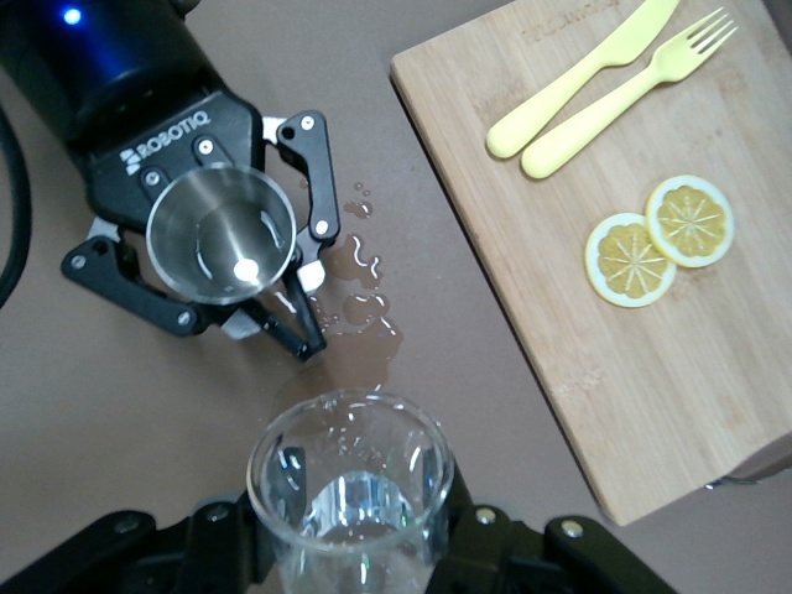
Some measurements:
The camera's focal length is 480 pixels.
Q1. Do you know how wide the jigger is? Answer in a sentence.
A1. It's about 49 millimetres across.

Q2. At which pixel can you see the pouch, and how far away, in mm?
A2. I can't tell, because I don't see any pouch.

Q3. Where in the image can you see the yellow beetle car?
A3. I can't find the yellow beetle car in this picture.

